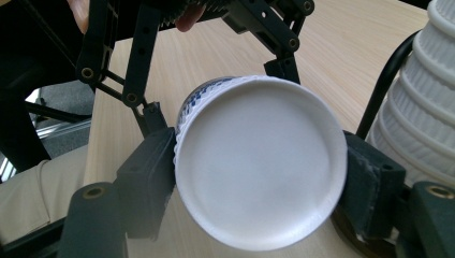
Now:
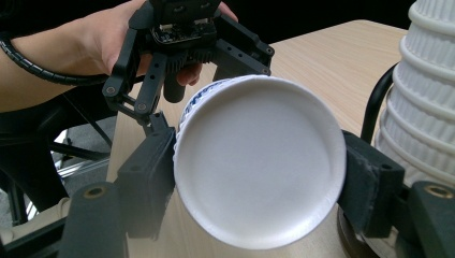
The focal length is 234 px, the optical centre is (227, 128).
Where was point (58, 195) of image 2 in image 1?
[38, 157]
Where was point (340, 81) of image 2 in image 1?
[336, 52]
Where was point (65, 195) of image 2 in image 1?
[47, 157]
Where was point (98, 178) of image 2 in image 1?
[77, 142]
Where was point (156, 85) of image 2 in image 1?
moved
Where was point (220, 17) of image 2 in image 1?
moved
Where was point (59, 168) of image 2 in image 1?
[33, 129]
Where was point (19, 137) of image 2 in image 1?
out of view
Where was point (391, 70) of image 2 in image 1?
[412, 42]
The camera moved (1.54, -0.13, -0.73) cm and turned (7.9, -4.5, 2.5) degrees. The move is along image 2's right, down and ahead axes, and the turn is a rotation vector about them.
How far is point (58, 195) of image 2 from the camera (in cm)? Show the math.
Same point in image 1: (38, 157)
Lens distortion: small
With the camera's turn undone = (38, 157) rotated by (-7.9, 4.5, -2.5) degrees = (64, 196)
Parallax in x = 64 - 58 = 6 px, too small to triangulate
Depth ≈ 45.7 cm
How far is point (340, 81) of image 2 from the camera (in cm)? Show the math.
Same point in image 1: (336, 52)
Lens distortion: small
With the camera's turn undone = (336, 52) rotated by (-7.9, 4.5, -2.5) degrees = (352, 79)
Parallax in x = 352 - 340 = 12 px
Pixels from centre = 352 - 227 = 125 px
Depth = (focal length × move right - pixels from centre × move ahead) / parallax = (234 × 1.54 - 125 × (-0.73)) / 12 = (360.36 - (-91.25)) / 12 = 451.61 / 12 = 37.6 cm
